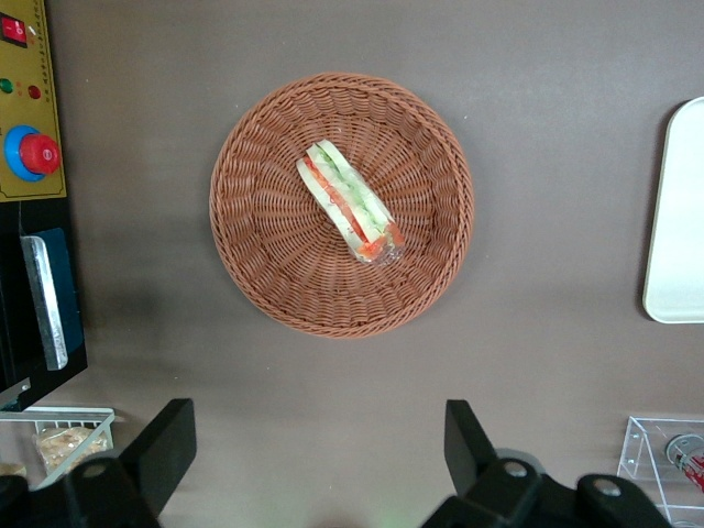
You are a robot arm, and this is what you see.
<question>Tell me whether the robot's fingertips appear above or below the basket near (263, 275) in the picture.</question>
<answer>In the picture, the robot's fingertips are below the basket near (263, 275).</answer>
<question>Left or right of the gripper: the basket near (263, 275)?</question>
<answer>Left for the basket near (263, 275).</answer>
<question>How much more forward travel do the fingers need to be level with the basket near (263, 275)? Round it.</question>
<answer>The basket near (263, 275) is 14 in ahead.</answer>
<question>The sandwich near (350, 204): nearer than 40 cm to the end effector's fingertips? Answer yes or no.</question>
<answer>Yes.</answer>
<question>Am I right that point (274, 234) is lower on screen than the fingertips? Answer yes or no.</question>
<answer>No.</answer>
